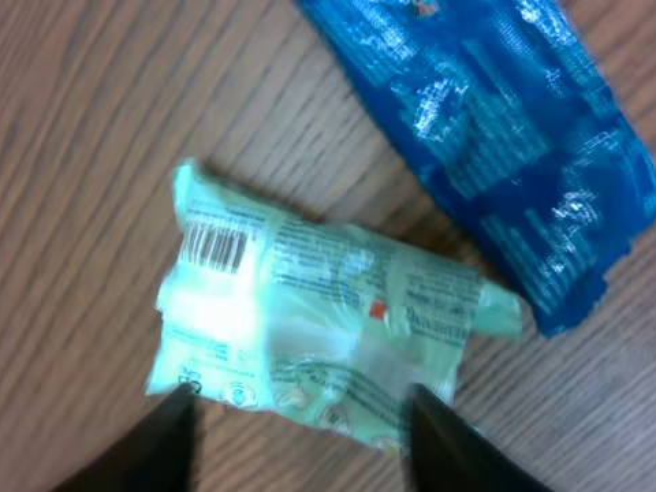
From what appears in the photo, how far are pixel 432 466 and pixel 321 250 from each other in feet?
0.26

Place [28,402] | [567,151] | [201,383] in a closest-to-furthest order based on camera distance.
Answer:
[567,151], [201,383], [28,402]

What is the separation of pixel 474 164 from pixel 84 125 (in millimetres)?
150

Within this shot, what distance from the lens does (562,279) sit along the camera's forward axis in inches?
5.64

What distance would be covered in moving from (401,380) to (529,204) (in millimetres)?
68

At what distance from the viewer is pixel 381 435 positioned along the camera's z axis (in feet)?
0.48

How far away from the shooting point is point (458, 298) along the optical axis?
0.14m

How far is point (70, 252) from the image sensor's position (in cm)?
18.3

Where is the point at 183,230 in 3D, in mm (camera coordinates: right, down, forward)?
(-54, -6, 161)

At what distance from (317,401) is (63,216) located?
5.14 inches

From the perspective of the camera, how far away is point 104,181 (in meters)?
0.18

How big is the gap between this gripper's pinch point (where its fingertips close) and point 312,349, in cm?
5.1

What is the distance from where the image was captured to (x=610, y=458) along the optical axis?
16.8cm

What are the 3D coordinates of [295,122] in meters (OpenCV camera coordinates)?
(-0.012, -0.045, 0.163)

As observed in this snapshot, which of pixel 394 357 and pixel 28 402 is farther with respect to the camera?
pixel 28 402

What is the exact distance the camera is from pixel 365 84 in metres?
0.15

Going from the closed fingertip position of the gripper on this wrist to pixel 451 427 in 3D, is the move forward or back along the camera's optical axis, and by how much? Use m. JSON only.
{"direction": "back", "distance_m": 0.021}

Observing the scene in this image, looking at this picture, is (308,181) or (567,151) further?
(308,181)

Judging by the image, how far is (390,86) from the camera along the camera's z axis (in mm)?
142

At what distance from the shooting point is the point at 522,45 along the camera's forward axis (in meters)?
0.13

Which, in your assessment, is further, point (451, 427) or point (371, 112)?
point (371, 112)

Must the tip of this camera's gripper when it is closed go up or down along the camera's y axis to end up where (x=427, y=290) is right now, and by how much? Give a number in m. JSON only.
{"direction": "up", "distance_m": 0.021}

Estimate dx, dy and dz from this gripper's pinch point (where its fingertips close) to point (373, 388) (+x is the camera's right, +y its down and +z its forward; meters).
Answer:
(0.021, 0.012, 0.050)

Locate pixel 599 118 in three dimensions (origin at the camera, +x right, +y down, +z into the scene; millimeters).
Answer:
(77, -36, 131)

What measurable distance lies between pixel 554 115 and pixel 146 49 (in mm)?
144

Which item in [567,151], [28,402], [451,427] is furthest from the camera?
[28,402]
